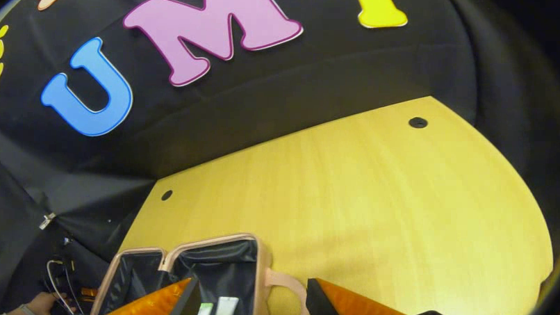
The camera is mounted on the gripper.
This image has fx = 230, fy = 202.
Q: What is the distance between the yellow table @ x=370, y=208 and the spot @ x=260, y=256, measured point to point? A rough figure will do.
A: 23 centimeters
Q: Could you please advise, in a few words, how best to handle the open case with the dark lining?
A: Keep it level so nothing spills.
Q: Tell me the distance from the viewpoint to the yellow table @ x=370, y=208. A rough figure will do.
A: 40 centimeters
Q: What's the camera's distance to the black cloth wall @ x=217, y=124? A rough figure will do.
A: 62 centimeters
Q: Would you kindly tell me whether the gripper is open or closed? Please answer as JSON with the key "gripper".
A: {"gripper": "open"}
Q: please estimate depth for the spot @ x=260, y=256
A rough figure will do.
A: 34 centimeters
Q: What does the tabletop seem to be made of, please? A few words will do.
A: Wood or wood laminate.
